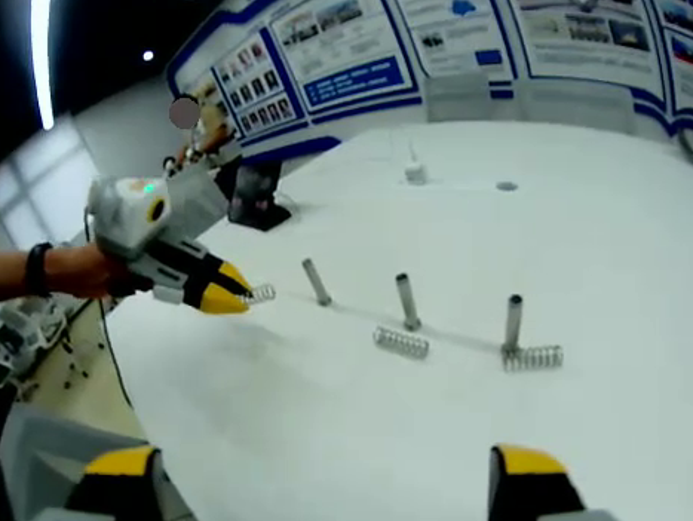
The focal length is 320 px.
**Question:** I need to know which is nearer the camera, the surface at (466, 302) or the surface at (552, 416). Return JSON.
**Answer:** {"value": "surface at (552, 416)"}

**Question:** Which is the far one, the surface at (245, 168) or the surface at (465, 244)? Return JSON.
**Answer:** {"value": "surface at (245, 168)"}

**Question:** depth check: the surface at (267, 138) beyond the surface at (358, 177)? Return JSON.
**Answer:** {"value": true}

**Question:** From the surface at (465, 244), how far is the surface at (267, 138)? In m, please. Return JSON.
**Answer:** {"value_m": 3.460}

**Question:** Distance from the surface at (466, 302) to the surface at (552, 416)? In m, please. Return JSON.
**Answer:** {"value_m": 0.143}

**Question:** i need the depth for the surface at (293, 49)
In m, please. Return JSON.
**Answer:** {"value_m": 2.365}

